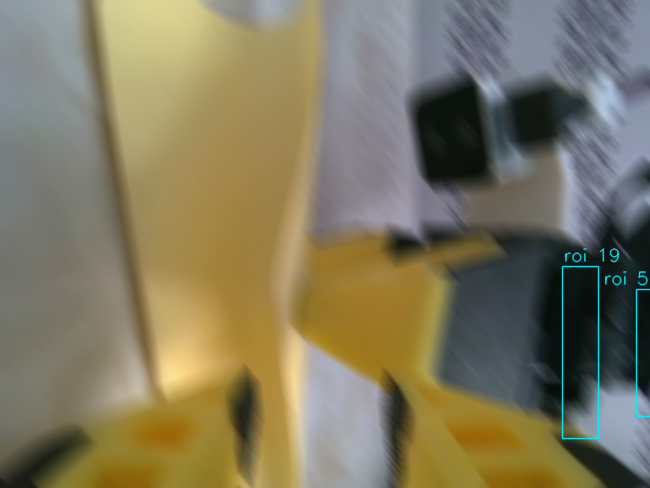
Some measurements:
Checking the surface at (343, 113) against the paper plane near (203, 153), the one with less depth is the paper plane near (203, 153).
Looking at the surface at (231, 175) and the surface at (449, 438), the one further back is the surface at (231, 175).
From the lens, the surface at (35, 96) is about 0.076 meters away.
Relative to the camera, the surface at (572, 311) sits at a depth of 0.123 meters.
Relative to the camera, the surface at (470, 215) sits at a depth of 0.176 meters.
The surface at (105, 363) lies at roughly 0.093 meters from the camera.
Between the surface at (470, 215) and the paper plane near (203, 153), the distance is 0.117 meters.
